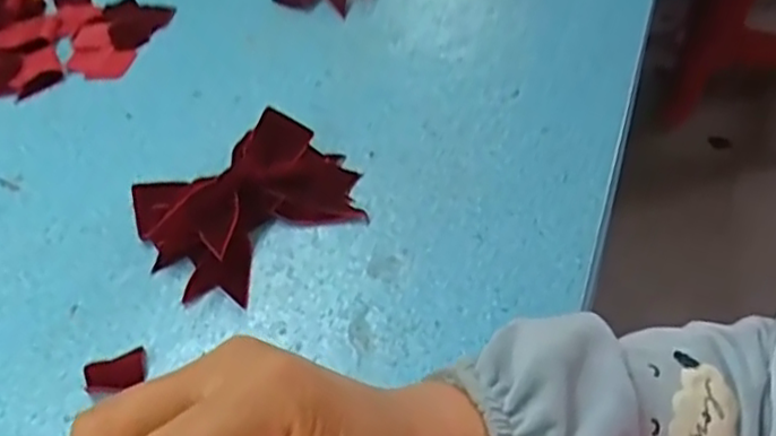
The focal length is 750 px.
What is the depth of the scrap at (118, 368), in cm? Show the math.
Endpoints: (85, 383), (146, 363)
Physical size ~ 3.8 cm
Size in pixels = sqrt((146 - 85)**2 + (383 - 363)**2) = 64 px
Distance from the camera = focal length * physical size / size in pixels = 750 * 3.8 / 64 = 44.5 cm
